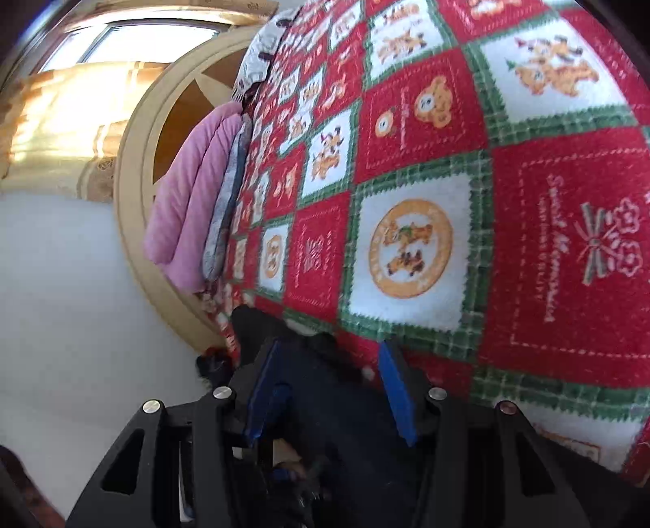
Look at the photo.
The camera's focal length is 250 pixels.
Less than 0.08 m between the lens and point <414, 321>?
no

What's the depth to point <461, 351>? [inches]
3.6 in

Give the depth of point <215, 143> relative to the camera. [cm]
57.6 cm

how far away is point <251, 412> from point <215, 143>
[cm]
72.1 cm

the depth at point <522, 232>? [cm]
7.4 cm

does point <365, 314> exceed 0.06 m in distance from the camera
yes

